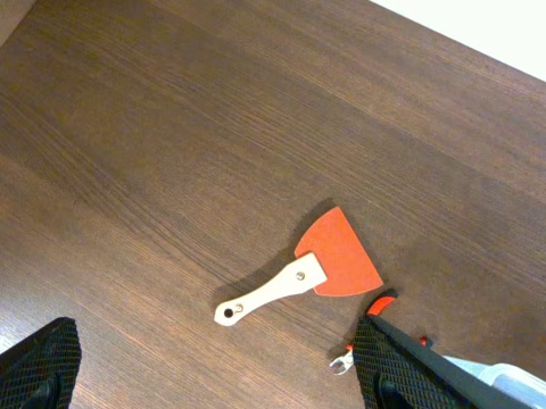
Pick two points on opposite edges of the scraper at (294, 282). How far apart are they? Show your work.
Actual span ≈ 18.0 cm
Edge pixels: (221, 324), (360, 245)
Span in the image = √((360 - 221)² + (324 - 245)²) = 160 px
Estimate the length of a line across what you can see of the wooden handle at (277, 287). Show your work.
Actual span ≈ 12.9 cm
Edge pixels: (216, 322), (318, 265)
Span in the image = √((318 - 216)² + (322 - 265)²) = 117 px
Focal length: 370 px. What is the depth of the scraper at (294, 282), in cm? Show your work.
Distance from the camera = focal length × actual span / span in the image = 370 × 18.0 / 160 = 41.6 cm
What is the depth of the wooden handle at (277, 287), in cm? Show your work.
Distance from the camera = focal length × actual span / span in the image = 370 × 12.9 / 117 = 40.8 cm
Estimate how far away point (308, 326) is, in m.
0.41
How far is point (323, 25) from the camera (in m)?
0.49
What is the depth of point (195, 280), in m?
0.42
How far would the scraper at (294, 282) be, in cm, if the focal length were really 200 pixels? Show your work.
Distance from the camera = focal length × actual span / span in the image = 200 × 18.0 / 160 = 22.5 cm
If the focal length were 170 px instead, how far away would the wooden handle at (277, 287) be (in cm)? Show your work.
Distance from the camera = focal length × actual span / span in the image = 170 × 12.9 / 117 = 18.7 cm
